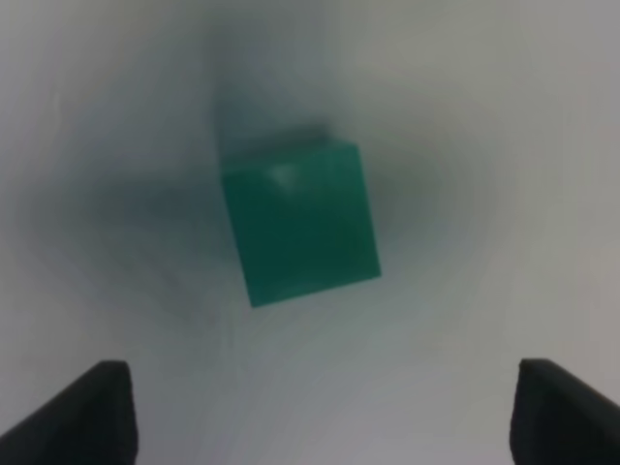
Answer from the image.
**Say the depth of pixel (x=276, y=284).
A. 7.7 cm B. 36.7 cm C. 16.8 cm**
C

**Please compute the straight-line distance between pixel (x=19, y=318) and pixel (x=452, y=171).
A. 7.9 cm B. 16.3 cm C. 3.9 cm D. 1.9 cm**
B

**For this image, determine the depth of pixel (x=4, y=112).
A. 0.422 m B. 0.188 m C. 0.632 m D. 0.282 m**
B

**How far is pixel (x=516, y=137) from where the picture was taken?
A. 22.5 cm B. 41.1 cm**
A

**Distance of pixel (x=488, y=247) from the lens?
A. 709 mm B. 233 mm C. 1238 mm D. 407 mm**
B

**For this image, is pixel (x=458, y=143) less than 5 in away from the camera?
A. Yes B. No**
B

